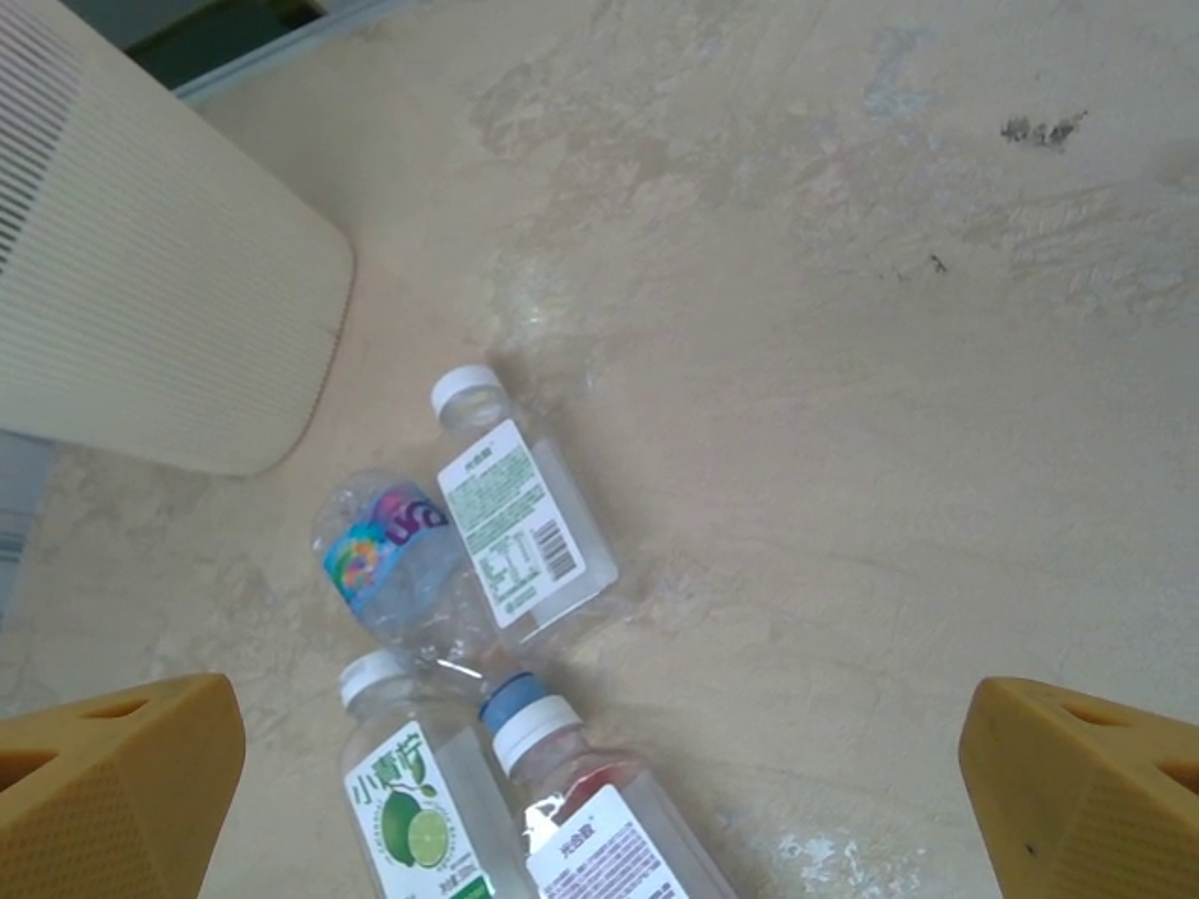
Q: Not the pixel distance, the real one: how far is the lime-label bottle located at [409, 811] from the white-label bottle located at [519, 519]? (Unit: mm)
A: The distance is about 143 millimetres.
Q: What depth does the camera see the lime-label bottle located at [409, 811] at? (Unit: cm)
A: I'd estimate 33.7 centimetres.
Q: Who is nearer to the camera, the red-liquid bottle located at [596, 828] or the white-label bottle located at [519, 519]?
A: That's the red-liquid bottle.
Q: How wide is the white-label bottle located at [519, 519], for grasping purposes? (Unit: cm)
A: roughly 6.2 centimetres
